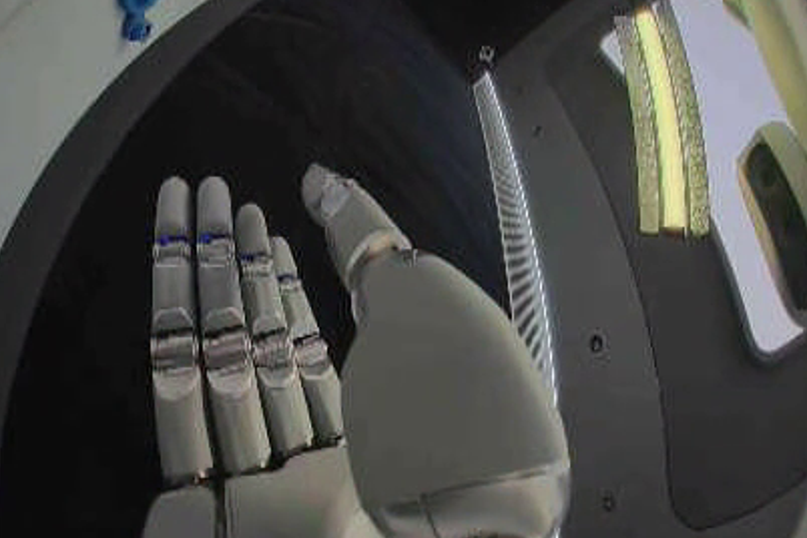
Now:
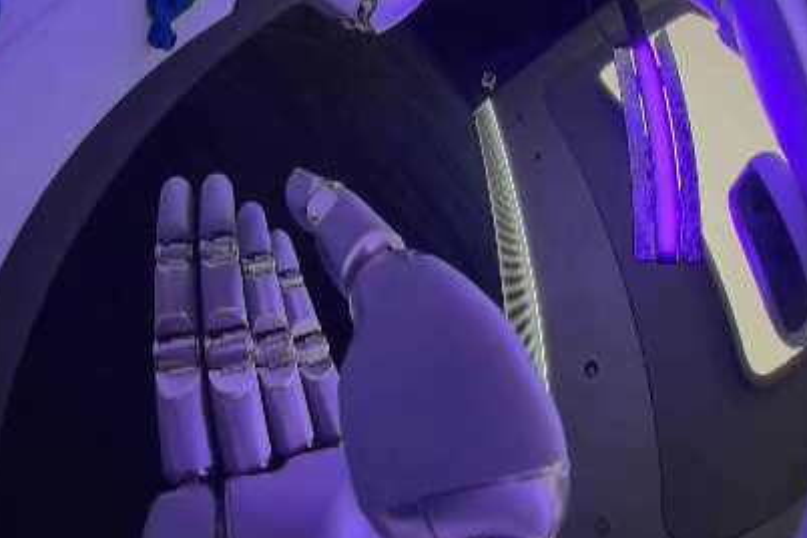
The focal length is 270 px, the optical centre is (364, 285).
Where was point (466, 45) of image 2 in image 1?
[463, 19]
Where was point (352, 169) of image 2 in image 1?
[350, 152]
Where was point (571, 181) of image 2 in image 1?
[573, 155]
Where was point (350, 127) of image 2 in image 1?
[345, 108]
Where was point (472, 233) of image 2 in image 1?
[474, 211]
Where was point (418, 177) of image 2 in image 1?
[417, 156]
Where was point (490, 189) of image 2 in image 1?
[492, 167]
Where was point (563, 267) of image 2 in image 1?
[566, 243]
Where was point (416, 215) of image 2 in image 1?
[416, 194]
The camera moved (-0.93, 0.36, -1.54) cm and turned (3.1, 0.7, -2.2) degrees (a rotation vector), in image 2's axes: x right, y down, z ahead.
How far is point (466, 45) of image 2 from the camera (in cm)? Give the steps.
Match in image 1: (463, 19)
Lens distortion: too large to triangulate
Depth by eye ≈ 216.9 cm
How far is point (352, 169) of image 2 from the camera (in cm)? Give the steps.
Match in image 1: (350, 152)
Lens distortion: too large to triangulate
Depth by eye ≈ 110.1 cm
